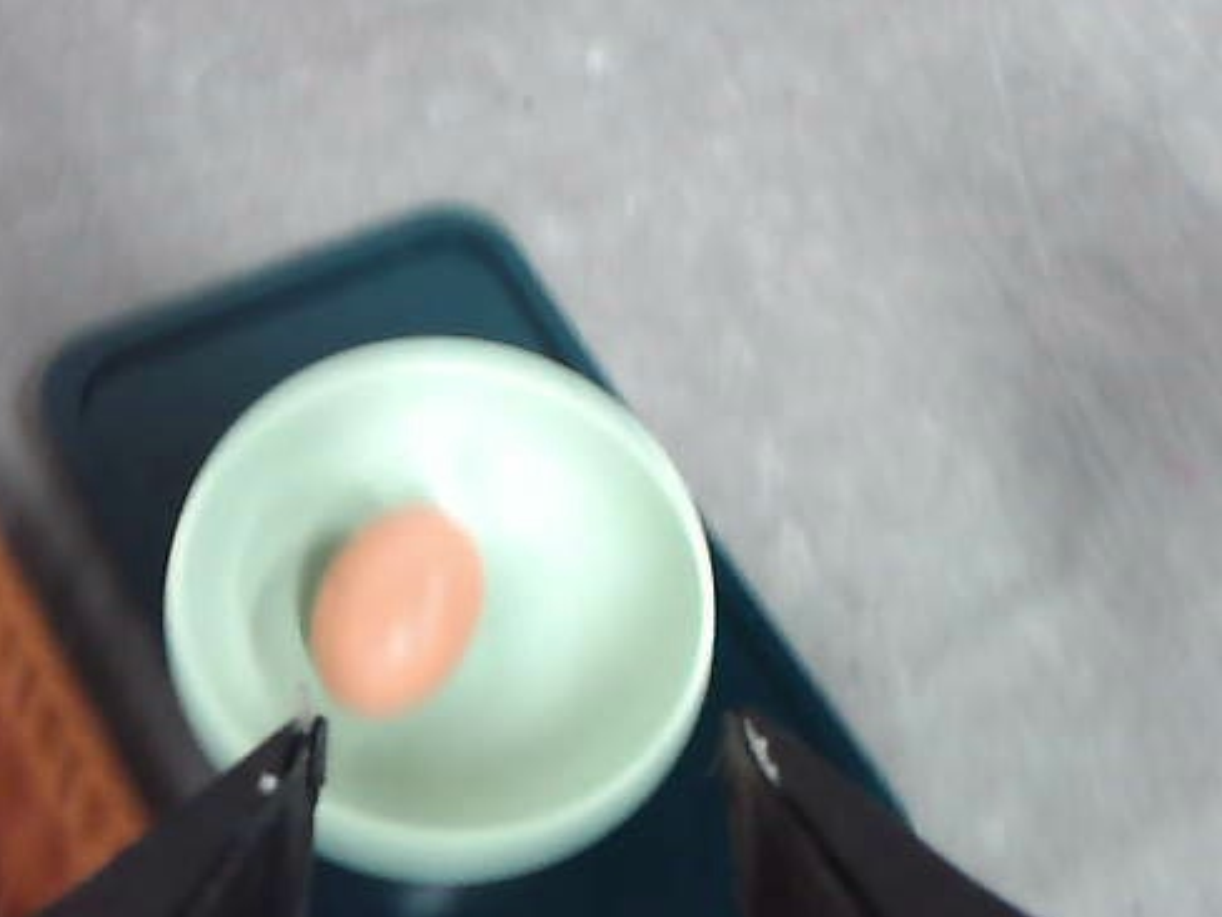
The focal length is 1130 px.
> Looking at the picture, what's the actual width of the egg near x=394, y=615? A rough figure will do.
5 cm.
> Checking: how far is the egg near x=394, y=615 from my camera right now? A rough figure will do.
33 cm.
